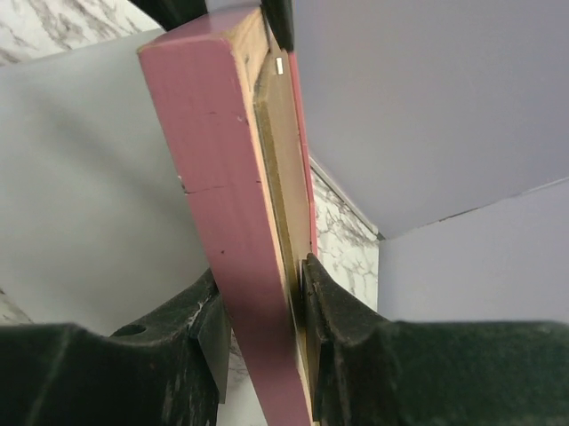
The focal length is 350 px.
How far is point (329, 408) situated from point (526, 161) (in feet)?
2.320

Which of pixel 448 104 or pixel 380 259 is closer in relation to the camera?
pixel 448 104

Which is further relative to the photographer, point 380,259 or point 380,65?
point 380,259

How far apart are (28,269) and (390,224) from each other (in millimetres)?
699

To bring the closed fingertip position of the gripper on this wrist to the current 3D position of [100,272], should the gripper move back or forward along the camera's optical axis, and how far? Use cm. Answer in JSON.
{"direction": "forward", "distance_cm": 17.2}

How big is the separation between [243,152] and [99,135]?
1.151ft

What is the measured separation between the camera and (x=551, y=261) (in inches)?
22.20

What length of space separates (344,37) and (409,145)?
23.2 cm

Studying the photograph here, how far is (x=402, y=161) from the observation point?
673 mm

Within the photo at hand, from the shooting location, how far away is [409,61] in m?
0.533

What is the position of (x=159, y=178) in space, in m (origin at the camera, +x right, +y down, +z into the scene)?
(-0.149, -0.043, 0.405)

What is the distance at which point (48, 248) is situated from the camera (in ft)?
0.967

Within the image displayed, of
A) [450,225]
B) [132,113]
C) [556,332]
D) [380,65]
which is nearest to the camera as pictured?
[556,332]

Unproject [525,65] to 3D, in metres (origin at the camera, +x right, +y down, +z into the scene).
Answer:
(0.349, -0.220, 0.503)

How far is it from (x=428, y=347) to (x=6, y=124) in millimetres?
386

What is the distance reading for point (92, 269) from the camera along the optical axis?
31.6cm

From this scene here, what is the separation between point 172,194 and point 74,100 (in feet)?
0.453

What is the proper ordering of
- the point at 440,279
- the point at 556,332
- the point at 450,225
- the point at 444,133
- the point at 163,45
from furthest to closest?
1. the point at 450,225
2. the point at 440,279
3. the point at 444,133
4. the point at 163,45
5. the point at 556,332

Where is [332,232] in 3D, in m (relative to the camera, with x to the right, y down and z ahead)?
(0.086, 0.033, 0.658)

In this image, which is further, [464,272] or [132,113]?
[464,272]

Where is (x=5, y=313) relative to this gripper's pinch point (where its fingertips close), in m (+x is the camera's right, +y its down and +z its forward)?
(-0.206, 0.055, 0.110)

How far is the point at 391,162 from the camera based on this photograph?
2.236 feet

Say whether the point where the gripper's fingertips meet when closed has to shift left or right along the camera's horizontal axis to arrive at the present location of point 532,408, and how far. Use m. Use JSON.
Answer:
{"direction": "right", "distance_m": 0.027}

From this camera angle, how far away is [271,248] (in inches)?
3.68

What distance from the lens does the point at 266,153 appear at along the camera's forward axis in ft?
0.282

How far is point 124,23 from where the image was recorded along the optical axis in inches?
17.43

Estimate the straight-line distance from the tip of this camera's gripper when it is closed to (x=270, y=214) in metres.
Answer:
0.062
